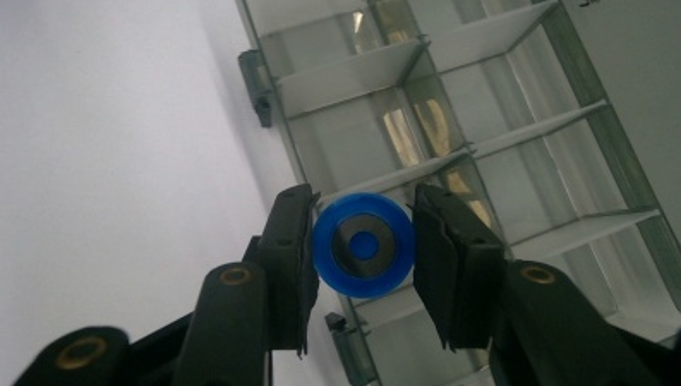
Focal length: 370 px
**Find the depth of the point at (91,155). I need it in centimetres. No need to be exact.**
17 cm

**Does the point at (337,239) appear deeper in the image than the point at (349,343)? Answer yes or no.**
No

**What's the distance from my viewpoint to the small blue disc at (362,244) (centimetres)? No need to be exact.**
9 cm

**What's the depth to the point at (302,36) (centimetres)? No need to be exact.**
19 cm

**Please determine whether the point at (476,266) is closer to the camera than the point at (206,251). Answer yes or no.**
Yes

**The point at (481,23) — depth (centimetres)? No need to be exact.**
16 cm

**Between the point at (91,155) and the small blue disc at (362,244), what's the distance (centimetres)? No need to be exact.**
15 cm

